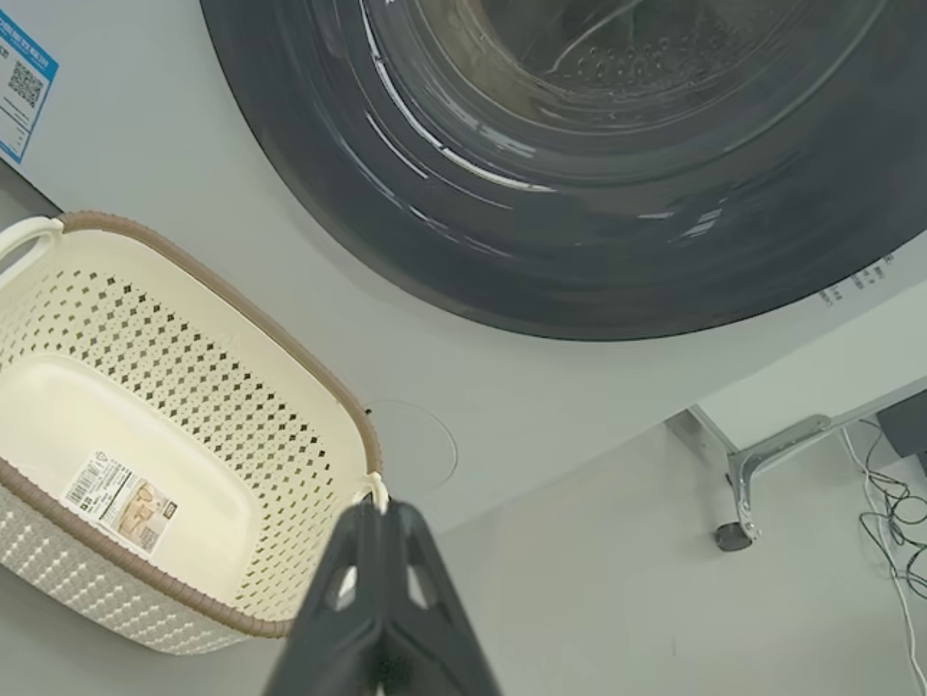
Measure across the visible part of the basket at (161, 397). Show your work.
Physical size ≈ 24.4 cm
Endpoints: (31, 583), (235, 294)
Size in pixels = sqrt((235 - 31)^2 + (583 - 294)^2) = 354 px
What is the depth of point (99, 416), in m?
0.57
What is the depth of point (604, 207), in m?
0.46
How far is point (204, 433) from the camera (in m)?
0.60
